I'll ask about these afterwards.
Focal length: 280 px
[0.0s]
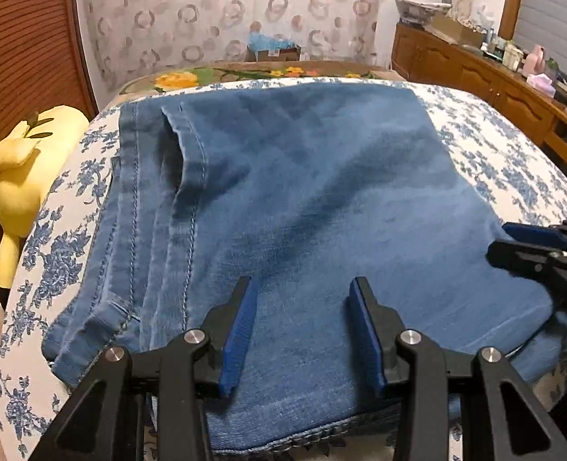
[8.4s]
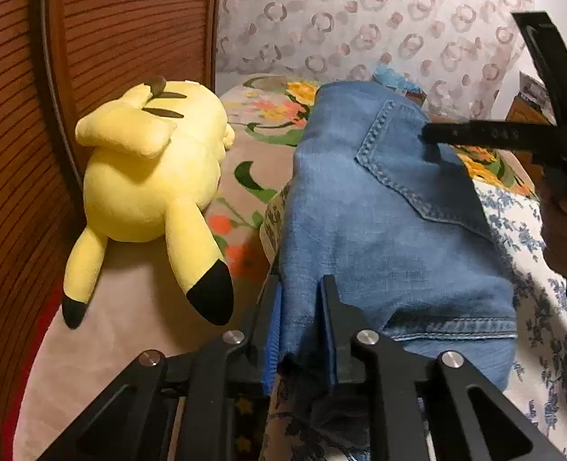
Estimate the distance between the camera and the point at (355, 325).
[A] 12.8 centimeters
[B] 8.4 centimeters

B

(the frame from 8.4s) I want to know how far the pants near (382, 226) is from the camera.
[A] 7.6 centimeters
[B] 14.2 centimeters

B

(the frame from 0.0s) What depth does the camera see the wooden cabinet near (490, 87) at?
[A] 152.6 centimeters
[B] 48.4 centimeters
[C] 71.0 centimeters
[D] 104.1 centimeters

D

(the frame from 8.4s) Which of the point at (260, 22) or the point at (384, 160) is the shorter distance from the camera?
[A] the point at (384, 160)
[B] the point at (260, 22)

A

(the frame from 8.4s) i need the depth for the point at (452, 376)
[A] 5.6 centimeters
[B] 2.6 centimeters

A

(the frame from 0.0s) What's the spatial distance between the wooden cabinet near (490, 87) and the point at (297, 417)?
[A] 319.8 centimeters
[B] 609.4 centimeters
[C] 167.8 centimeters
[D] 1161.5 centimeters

C

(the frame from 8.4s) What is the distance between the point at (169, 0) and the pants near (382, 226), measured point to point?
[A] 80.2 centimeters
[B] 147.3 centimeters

A

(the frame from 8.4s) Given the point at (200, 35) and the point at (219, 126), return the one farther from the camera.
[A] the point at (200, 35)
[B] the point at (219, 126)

A

